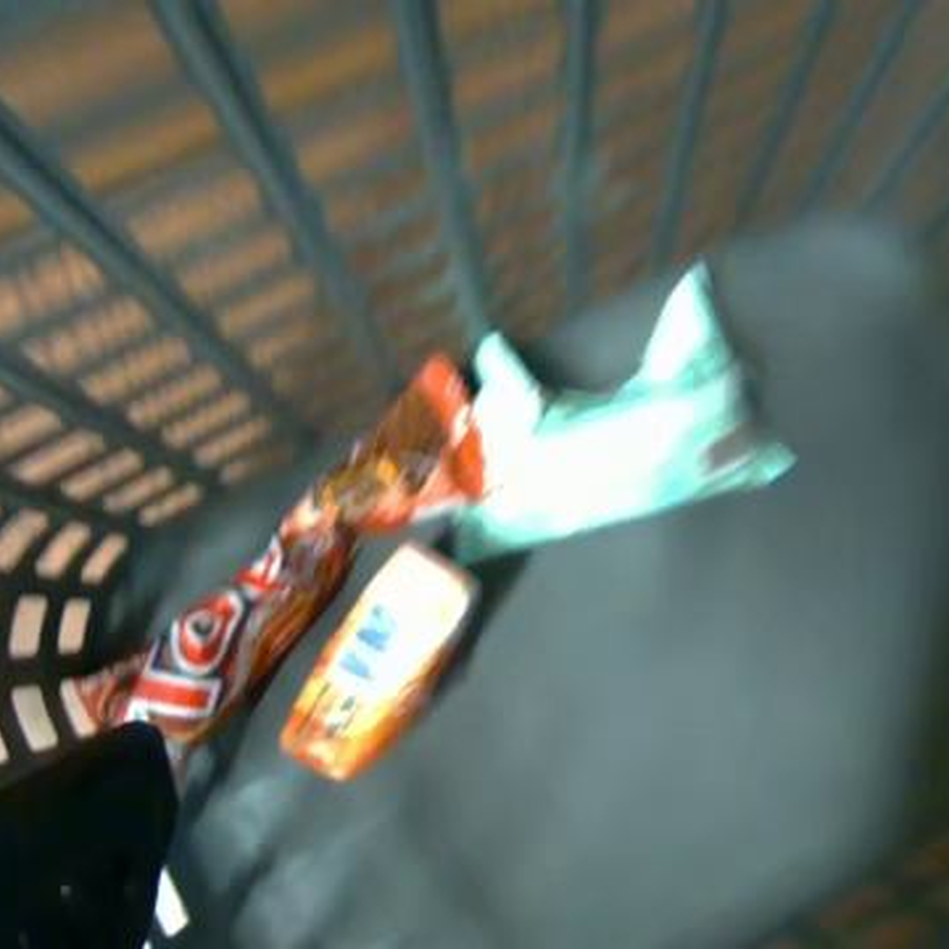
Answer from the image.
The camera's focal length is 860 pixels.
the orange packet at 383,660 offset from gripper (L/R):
2.3 in to the left
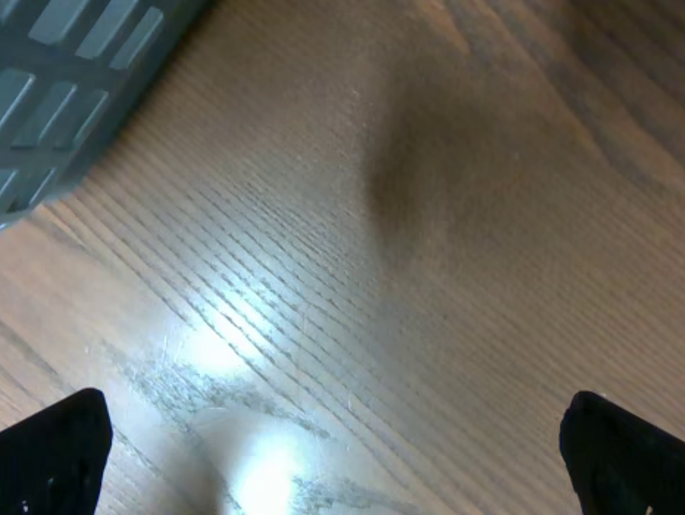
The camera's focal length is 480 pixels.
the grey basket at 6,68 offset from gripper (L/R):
3.4 in to the left
